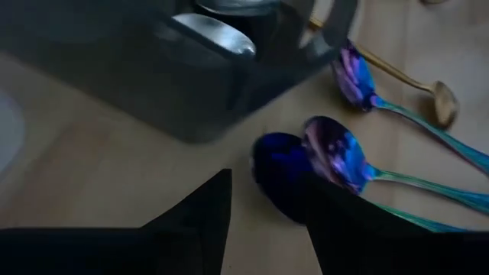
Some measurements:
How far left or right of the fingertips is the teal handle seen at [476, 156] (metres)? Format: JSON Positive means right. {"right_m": 0.175}
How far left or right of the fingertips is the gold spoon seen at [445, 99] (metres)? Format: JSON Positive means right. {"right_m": 0.143}
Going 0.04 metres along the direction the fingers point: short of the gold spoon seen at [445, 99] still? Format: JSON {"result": true}
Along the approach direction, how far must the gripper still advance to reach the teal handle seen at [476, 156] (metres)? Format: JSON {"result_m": 0.085}
